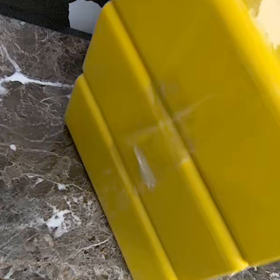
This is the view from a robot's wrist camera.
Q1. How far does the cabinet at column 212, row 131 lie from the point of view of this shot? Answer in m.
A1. Around 0.180 m

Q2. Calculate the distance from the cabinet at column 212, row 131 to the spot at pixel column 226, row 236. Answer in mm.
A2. Around 62 mm

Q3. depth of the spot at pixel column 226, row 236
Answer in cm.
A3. Around 18.7 cm

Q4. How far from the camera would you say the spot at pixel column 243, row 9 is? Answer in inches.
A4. Around 6.4 in

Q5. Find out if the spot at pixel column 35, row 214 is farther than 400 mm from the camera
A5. No

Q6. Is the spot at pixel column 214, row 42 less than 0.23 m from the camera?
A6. Yes

